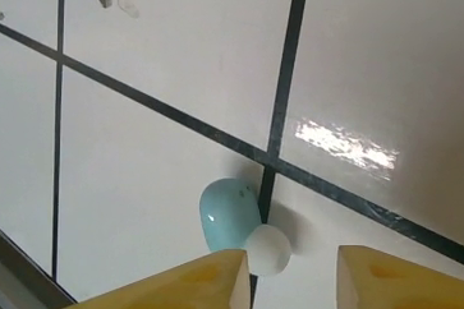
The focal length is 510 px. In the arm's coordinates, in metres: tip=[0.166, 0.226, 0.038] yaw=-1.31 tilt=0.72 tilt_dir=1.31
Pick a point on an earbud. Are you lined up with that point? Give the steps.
Earbud: pixel (233, 216)
Going straight down, the gripper lands at: (367, 224)
Offset right in the image ~ -0.032 m
Offset up in the image ~ -0.002 m
Image right, in the arm's axes = (cos(yaw), sin(yaw)) = (cos(-1.31), sin(-1.31)) = (0.258, -0.966)
Image up, in the arm's axes = (-sin(yaw), cos(yaw)) = (0.966, 0.258)
Move = offset right * image right + offset up * image up = -0.032 * (0.258, -0.966) + (-0.002) * (0.966, 0.258) = (-0.010, 0.030) m
New position = tip + move = (0.166, 0.226) + (-0.010, 0.030) = (0.156, 0.256) m
Distance to move = sqrt((-0.010)**2 + 0.030**2) = 0.032 m
Lined up (within 0.02 m)? 0.032 >= 0.02, so no
